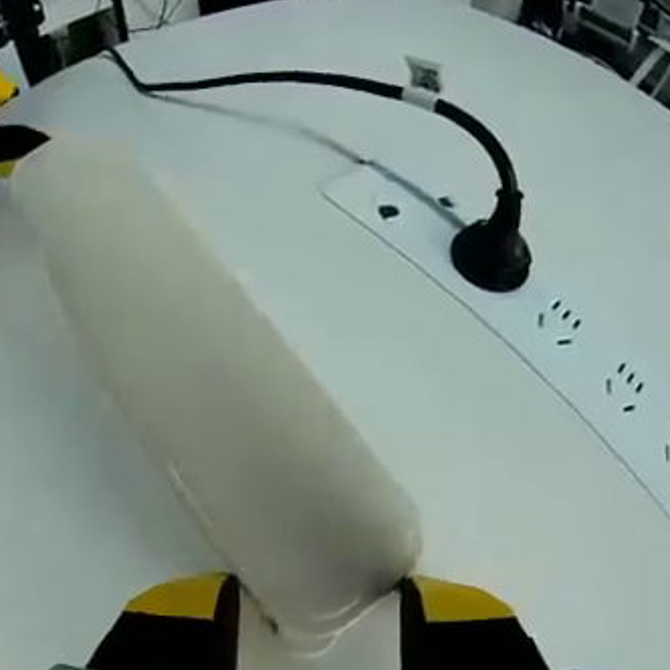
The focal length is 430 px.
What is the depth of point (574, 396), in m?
0.15
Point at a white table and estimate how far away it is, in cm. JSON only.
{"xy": [628, 574], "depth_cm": 11.7}
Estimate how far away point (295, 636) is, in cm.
11.3
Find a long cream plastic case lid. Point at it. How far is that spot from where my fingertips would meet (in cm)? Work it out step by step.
Where the fingertips would meet: pixel (357, 561), depth ≈ 12.8 cm
Long cream plastic case lid: pixel (210, 378), depth ≈ 14.6 cm
Ahead = object depth - fingertip depth = 14.6 - 12.8 = 1.8 cm
Right of the fingertips ≈ -5.0 cm
Down from the fingertips ≈ -5.9 cm
Straight-line distance = √(ahead² + right² + down²) = √(1.8² + (-5.0)² + (-5.9)²) = 7.9 cm
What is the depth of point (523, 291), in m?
0.17
